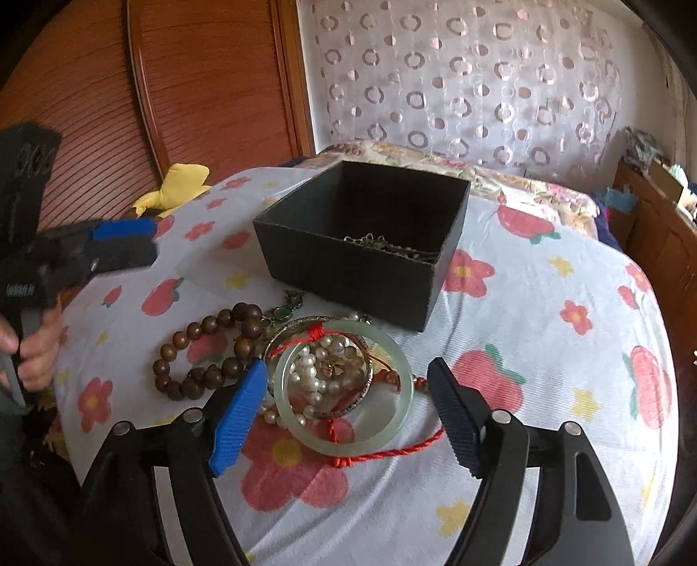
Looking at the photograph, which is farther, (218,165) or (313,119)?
(313,119)

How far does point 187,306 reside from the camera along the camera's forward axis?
20.2 cm

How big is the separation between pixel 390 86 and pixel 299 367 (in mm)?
2085

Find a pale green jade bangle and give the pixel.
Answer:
[345, 387]

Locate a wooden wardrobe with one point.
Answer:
[152,96]

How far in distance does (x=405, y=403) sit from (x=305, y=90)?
2.366 metres

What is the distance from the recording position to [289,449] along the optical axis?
0.120 m

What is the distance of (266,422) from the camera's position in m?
0.131

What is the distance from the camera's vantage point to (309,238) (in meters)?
0.155

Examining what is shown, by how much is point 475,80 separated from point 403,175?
182.2 centimetres

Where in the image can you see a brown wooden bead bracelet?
(204,353)

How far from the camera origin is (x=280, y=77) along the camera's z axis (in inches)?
35.81

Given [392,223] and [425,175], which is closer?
[425,175]

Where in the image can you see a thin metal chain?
[392, 249]

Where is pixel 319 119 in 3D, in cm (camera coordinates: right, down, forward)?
(-23.8, -147.9, 192.5)

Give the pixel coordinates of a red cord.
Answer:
[392, 452]

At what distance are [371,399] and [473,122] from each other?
1.994 metres

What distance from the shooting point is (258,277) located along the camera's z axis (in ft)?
0.715

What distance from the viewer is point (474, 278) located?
0.195 metres

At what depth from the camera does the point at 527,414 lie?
0.116 m

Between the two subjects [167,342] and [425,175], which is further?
[425,175]

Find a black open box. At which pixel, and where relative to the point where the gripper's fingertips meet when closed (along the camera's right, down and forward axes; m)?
[362,249], offset (0.007, -0.060, 0.011)

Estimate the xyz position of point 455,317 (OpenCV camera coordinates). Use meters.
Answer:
(0.073, 0.016, 0.171)
